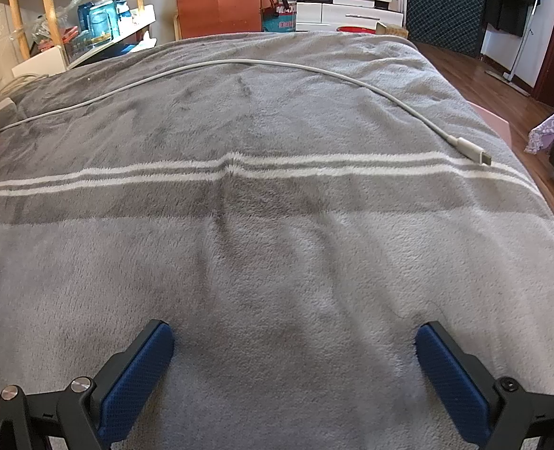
### is point (256, 313) behind point (510, 382) depth-wise
Yes or no?
Yes

### Depth to point (316, 43), please.
0.321m

### For this photo, is point (356, 404) or point (249, 312) closer to the camera?
Point (356, 404)

### Give me the range from the camera to point (515, 364).
0.088m

### i need the depth for point (174, 353)
0.107m

### what's the real distance point (256, 313) to point (515, 364)
0.121m

